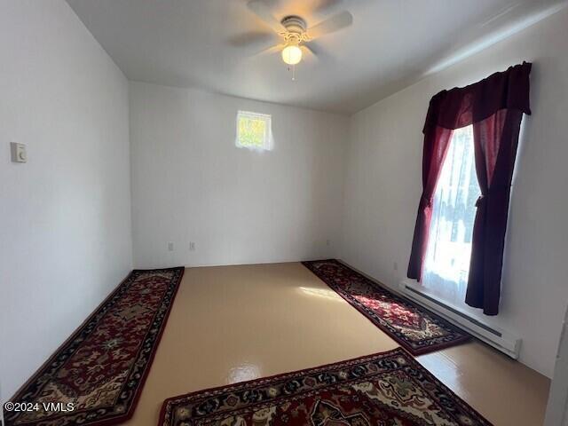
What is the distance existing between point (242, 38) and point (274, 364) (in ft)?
8.71

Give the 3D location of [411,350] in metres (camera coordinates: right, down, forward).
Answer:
(1.00, 1.08, 1.89)

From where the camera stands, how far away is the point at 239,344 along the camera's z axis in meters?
1.91

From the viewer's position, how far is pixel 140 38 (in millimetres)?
2162

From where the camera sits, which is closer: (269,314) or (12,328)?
(12,328)

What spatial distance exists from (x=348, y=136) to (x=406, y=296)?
106 inches

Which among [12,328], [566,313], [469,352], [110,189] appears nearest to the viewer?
[566,313]

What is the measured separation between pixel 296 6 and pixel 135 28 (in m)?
1.38

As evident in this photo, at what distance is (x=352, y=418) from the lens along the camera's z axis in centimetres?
132

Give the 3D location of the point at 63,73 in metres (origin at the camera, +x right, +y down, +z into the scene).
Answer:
(-1.60, -1.01, 1.74)

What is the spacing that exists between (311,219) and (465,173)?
2.31m

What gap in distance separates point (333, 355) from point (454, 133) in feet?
7.58

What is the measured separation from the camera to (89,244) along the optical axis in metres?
2.14

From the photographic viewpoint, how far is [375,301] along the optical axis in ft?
9.00

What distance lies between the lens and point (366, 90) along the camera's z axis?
3.11 metres

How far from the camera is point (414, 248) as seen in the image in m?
2.64

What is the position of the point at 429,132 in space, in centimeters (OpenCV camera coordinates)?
(154, -85, 253)

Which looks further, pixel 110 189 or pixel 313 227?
pixel 313 227

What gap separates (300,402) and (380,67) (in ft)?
9.84

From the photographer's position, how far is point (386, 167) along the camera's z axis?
10.7 feet

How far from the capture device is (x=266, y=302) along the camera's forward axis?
2.64 meters

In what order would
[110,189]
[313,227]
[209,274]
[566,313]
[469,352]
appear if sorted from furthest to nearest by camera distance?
[313,227] → [209,274] → [110,189] → [469,352] → [566,313]

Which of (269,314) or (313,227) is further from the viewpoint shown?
(313,227)
